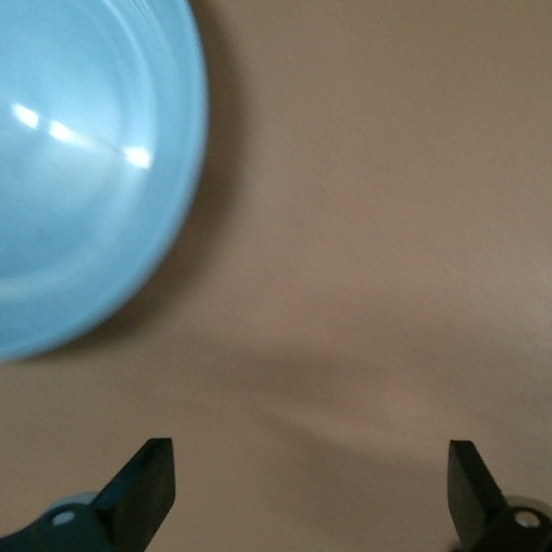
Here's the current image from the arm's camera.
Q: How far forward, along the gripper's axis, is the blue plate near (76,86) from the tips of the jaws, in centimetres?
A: The blue plate near (76,86) is 4.4 centimetres ahead.
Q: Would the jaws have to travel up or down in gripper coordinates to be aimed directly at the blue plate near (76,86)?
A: It's up in the gripper's frame.
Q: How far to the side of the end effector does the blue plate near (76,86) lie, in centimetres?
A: Best guess: 9.9 centimetres left.
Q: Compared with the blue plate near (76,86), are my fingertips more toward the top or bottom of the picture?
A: The fingertips are closer to the bottom edge than the blue plate near (76,86).
